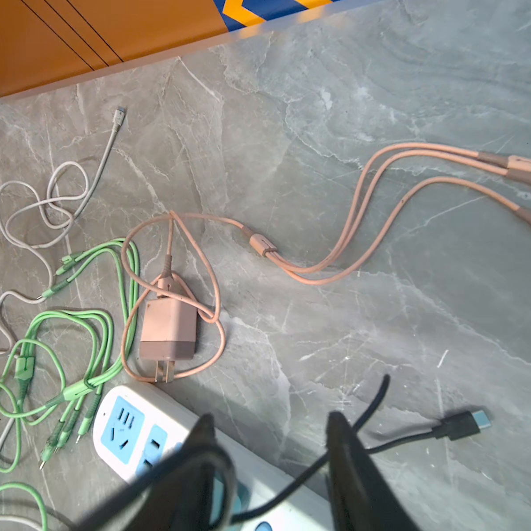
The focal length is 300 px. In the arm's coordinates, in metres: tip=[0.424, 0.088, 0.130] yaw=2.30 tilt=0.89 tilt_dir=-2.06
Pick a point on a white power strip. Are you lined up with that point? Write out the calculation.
White power strip: at (144, 425)
Where the gripper would land if lowered straight down: (342, 402)
Gap right in the picture: about -0.141 m
Gap up in the picture: about -0.018 m
Picture right, in the arm's axes = (cos(yaw), sin(yaw)) = (cos(2.30), sin(2.30)) = (-0.666, 0.746)
Picture up, in the arm's axes = (-sin(yaw), cos(yaw)) = (-0.746, -0.666)
Move = gap right * picture right + gap up * picture up = -0.141 * (-0.666, 0.746) + (-0.018) * (-0.746, -0.666) = (0.107, -0.093) m
Target = tip + move = (0.424, 0.088) + (0.107, -0.093) = (0.531, -0.005) m
Distance to move = sqrt(0.107^2 + (-0.093)^2) = 0.142 m
Lined up (within 0.02 m)? 0.142 >= 0.02, so no
